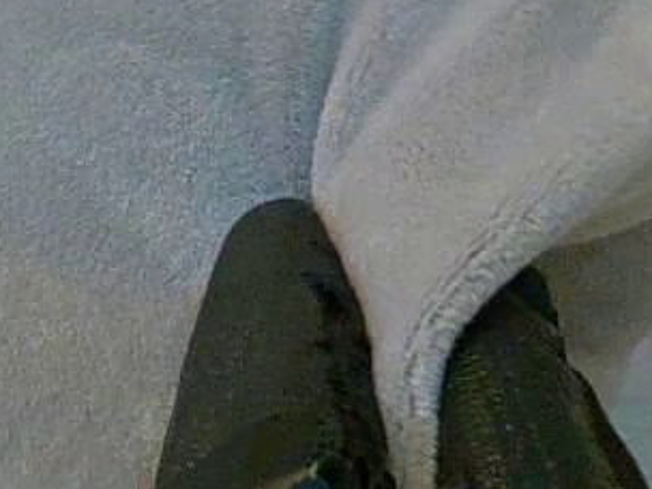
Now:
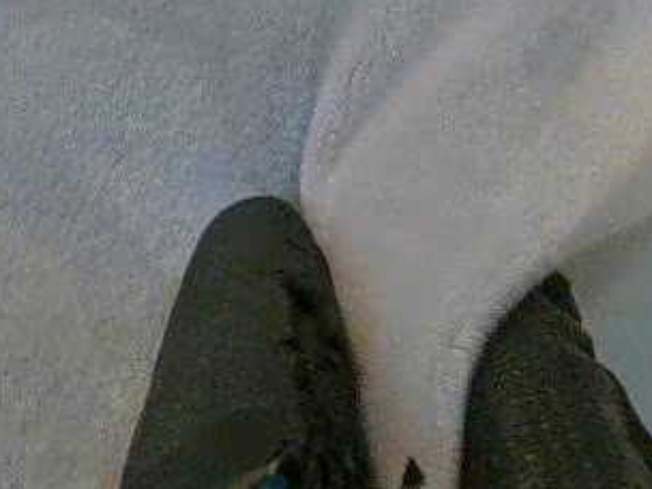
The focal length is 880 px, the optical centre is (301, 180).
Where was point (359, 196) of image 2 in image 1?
moved
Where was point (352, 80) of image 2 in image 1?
moved
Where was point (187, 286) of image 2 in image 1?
on the gripper
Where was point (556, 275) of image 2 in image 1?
on the gripper
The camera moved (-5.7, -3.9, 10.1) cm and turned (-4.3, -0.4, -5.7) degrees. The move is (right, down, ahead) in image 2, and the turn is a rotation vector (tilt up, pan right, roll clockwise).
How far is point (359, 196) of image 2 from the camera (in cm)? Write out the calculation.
Match in image 1: it moved, so can't triangulate
Depth by eye ≈ 8.9 cm
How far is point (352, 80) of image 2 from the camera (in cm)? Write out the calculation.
Match in image 1: it moved, so can't triangulate
Depth by eye ≈ 10.0 cm
